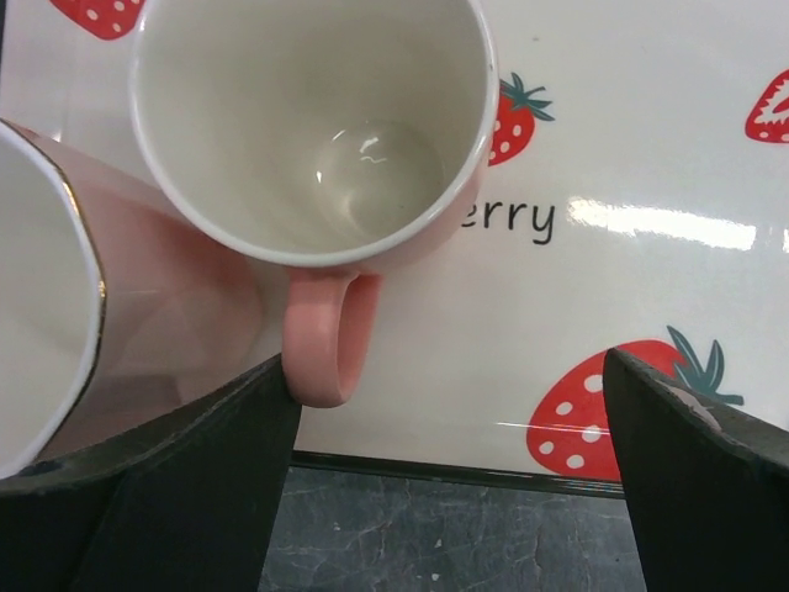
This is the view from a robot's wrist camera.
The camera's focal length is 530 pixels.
1. How far should I advance the hand so its fingertips are level with the faceted pink mug at 1,284, in millimeters? Return JSON.
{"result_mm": 18}
2. Relative to my gripper, is the faceted pink mug at 1,284 on the left or the right? Return JSON.
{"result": "left"}
